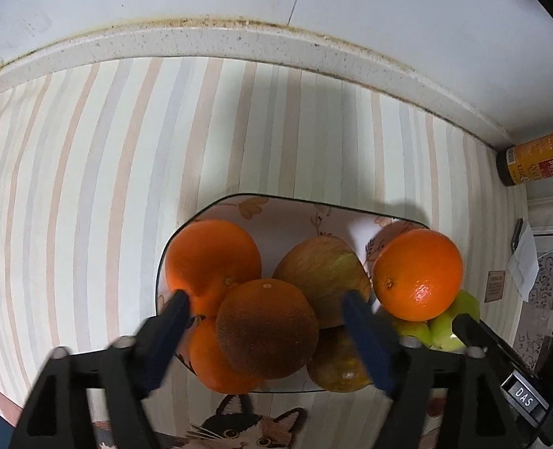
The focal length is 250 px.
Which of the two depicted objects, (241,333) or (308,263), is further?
(308,263)

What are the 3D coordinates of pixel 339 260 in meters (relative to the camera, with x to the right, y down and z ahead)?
(0.039, 0.022, 0.146)

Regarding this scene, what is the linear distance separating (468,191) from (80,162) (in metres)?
0.45

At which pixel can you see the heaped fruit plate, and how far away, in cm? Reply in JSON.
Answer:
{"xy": [287, 210], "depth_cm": 18.3}

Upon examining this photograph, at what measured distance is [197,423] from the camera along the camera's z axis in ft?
0.58

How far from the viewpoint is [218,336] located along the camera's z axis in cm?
11.2

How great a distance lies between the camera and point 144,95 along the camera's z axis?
0.614ft

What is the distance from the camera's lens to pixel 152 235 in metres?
0.18

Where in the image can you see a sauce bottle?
(536, 158)

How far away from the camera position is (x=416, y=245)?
16.0cm

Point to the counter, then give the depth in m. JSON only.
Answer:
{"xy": [224, 39], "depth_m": 0.178}

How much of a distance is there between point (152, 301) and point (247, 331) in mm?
120

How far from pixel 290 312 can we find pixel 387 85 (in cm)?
25.7

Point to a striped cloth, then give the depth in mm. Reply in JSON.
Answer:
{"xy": [75, 178], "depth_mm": 170}

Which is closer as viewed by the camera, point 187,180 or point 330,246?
point 330,246

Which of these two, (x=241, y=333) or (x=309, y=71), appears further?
(x=309, y=71)

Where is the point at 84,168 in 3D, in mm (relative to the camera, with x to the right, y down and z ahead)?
(-178, -52, 173)

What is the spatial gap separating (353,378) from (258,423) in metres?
0.13

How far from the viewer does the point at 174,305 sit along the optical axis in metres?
0.09

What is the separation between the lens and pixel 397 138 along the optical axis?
0.24 metres

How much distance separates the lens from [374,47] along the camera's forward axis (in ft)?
0.60
